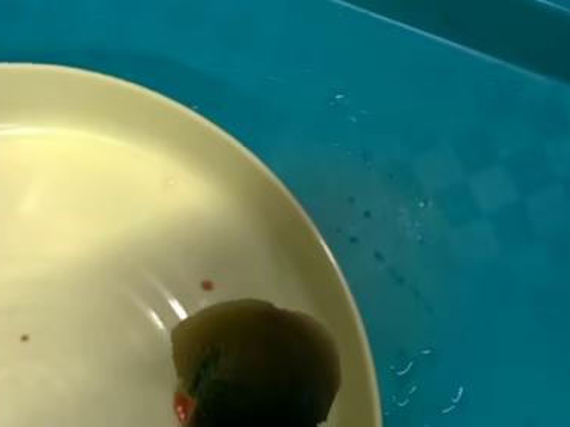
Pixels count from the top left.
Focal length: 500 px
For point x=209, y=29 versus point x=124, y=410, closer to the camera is point x=124, y=410.
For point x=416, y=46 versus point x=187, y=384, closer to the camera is point x=187, y=384.
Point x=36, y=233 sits 13.5 centimeters from the camera.
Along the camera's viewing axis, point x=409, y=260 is 14.6 centimeters out.
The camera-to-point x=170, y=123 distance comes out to 13.5 centimeters.
